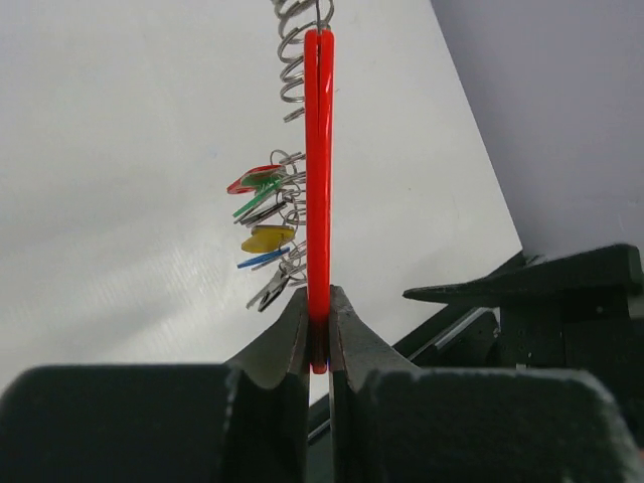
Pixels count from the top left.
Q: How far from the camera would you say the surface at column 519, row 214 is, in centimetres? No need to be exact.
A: About 74 centimetres.
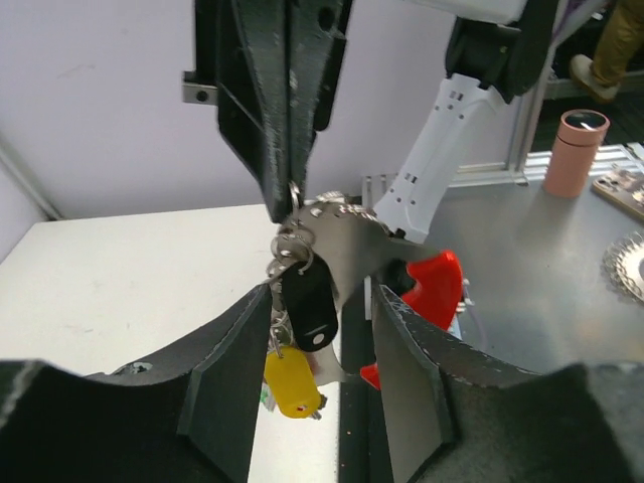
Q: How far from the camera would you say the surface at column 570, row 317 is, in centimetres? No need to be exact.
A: About 53 centimetres.
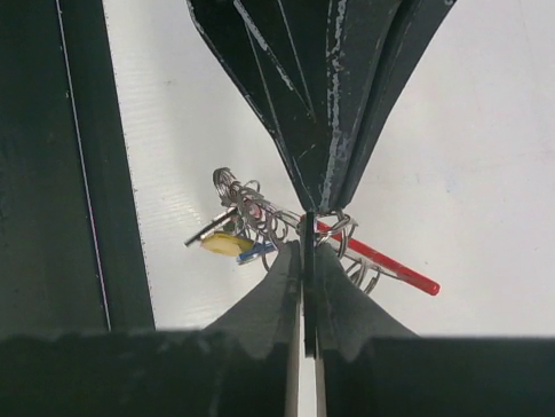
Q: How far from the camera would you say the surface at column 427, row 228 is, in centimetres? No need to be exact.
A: About 44 centimetres.
